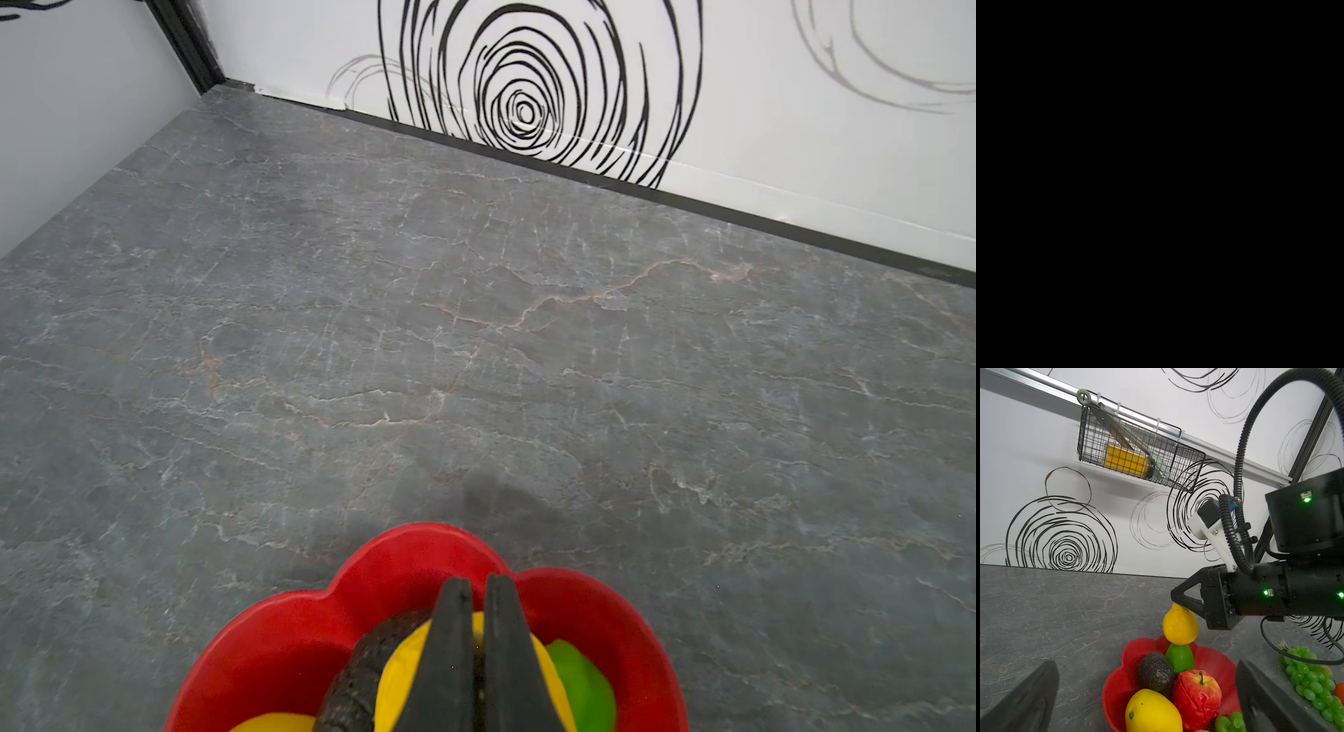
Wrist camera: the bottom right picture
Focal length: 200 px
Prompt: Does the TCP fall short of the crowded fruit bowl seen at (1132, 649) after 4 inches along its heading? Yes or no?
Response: Yes.

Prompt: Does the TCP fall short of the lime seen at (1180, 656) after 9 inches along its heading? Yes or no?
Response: No.

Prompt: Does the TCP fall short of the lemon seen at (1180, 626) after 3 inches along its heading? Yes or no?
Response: Yes.

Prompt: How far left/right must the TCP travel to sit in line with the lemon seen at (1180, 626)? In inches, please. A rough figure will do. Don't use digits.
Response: Two inches to the right.

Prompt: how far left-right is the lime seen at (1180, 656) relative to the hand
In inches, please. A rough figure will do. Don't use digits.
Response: Two inches to the right.

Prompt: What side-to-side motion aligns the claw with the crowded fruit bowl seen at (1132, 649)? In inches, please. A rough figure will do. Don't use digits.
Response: One inch to the left.

